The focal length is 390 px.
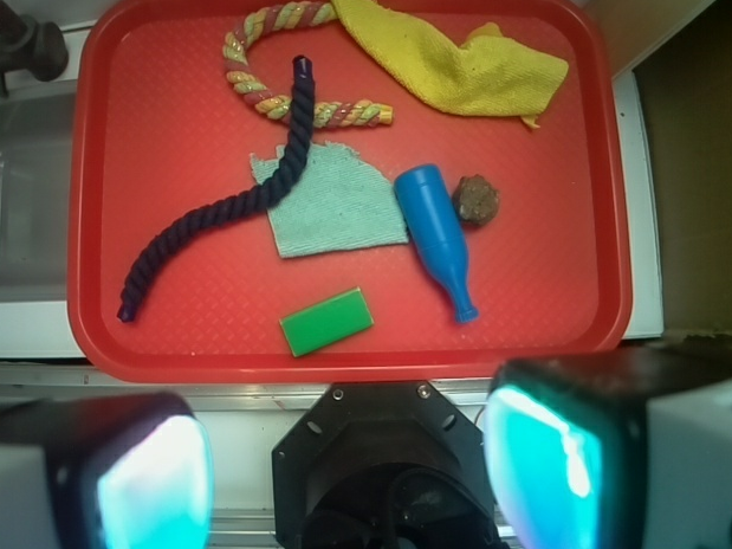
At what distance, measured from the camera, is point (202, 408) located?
0.270 m

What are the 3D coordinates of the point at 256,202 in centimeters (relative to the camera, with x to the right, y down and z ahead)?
(-7.7, -5.0, 27.0)

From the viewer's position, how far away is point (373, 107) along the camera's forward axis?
280mm

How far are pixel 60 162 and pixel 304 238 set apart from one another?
203mm

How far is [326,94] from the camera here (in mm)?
291

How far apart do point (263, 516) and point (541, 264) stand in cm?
27.7

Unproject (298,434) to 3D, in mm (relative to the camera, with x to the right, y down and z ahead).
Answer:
(-46, 111, 264)

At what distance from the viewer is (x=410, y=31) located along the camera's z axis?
0.287m

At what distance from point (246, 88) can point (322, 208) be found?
104 millimetres

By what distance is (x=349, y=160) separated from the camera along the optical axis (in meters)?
0.284

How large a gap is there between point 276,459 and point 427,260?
0.173 m

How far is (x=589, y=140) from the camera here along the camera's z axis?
0.303 m

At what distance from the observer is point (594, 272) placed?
0.297 m

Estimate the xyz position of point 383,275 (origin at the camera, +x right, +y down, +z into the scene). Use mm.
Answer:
(13, 0, 285)

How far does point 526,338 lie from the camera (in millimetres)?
290

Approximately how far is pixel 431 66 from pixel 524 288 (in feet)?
0.585

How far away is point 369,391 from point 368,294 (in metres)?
0.068

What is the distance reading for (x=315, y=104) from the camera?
0.922ft
